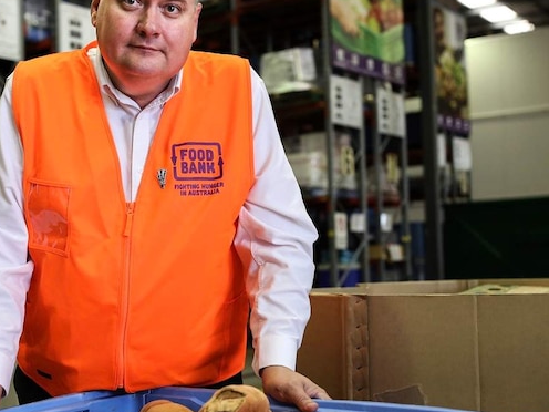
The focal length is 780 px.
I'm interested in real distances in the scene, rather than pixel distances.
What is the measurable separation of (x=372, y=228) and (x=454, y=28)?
2.59 meters

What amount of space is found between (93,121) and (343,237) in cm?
521

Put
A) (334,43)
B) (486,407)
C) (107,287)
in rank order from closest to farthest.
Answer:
1. (107,287)
2. (486,407)
3. (334,43)

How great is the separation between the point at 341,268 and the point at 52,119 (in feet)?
18.4

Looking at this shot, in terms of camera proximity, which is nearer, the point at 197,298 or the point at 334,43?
the point at 197,298

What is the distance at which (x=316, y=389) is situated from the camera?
1.58m

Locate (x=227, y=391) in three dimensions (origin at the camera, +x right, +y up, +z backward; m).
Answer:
(-0.08, -0.30, -1.27)

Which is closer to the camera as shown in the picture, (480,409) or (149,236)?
(149,236)

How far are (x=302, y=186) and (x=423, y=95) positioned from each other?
1260 mm

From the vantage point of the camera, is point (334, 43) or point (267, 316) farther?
point (334, 43)

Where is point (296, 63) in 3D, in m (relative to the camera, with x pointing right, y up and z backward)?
(0.18, 1.20, -6.65)

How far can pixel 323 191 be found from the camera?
6.83 meters

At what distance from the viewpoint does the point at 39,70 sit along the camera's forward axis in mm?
1841

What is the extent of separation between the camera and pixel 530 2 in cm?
1776

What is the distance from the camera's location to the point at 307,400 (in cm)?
146

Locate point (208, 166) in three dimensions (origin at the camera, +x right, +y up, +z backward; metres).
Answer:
(-0.15, 0.09, -1.83)

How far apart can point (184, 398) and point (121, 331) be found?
22 centimetres

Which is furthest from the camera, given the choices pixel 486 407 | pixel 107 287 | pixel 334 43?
pixel 334 43

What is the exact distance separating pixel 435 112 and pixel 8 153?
4980mm

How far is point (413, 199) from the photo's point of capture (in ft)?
37.4

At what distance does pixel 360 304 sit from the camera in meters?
2.23

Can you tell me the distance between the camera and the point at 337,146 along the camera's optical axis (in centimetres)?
702

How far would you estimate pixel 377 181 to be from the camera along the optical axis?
777 centimetres
